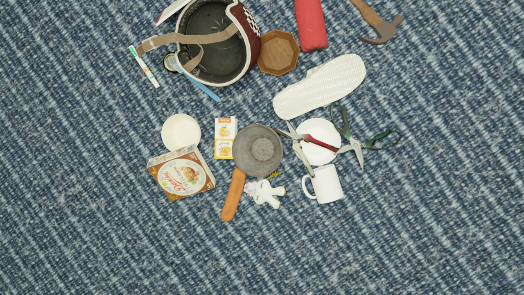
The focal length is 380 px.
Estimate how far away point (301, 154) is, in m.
1.019
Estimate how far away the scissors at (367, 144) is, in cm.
103.2
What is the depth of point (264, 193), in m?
1.065
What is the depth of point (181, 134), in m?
1.059
